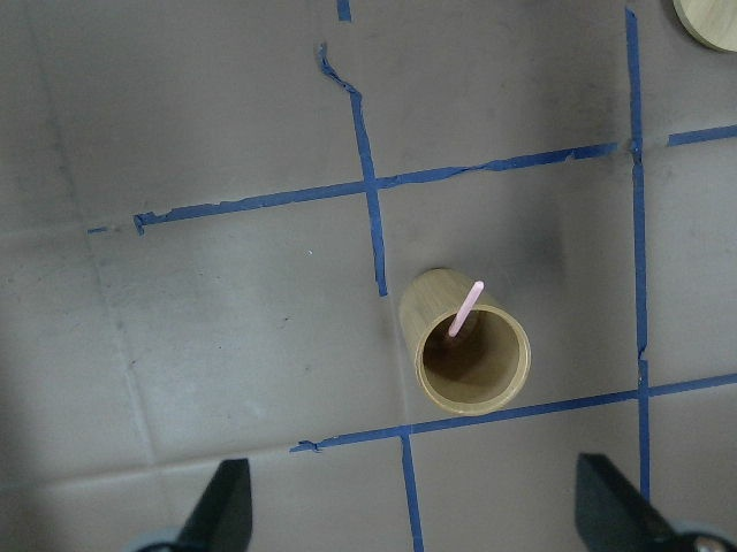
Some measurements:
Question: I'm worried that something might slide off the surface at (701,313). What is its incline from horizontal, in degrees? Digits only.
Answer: 0

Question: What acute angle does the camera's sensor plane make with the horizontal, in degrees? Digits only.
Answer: 14

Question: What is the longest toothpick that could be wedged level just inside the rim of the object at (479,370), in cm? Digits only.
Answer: 7

